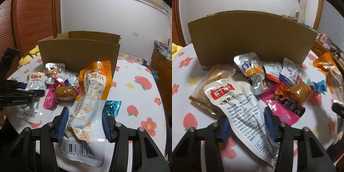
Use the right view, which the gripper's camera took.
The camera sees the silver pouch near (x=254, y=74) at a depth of 13.7 cm.
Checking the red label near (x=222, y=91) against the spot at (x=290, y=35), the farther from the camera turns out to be the spot at (x=290, y=35).
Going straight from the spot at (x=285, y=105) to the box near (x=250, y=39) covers 14.2 cm.
